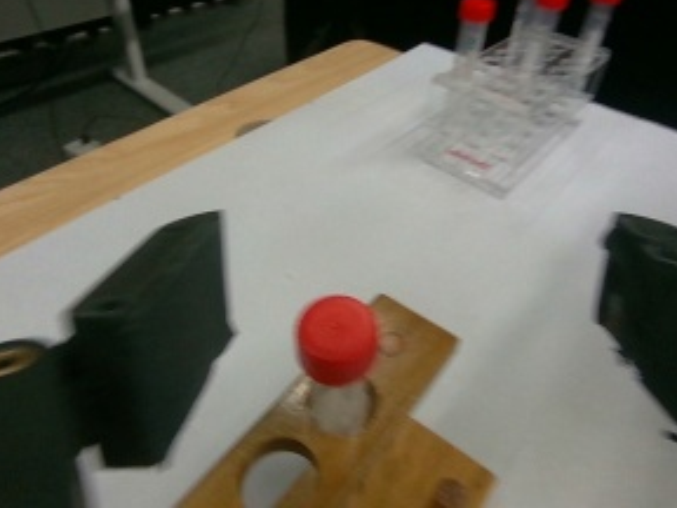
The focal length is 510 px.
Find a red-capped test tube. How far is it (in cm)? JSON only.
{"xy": [337, 325], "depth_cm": 12.5}
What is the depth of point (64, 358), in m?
0.07
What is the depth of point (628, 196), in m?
0.40
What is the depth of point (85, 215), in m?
0.34
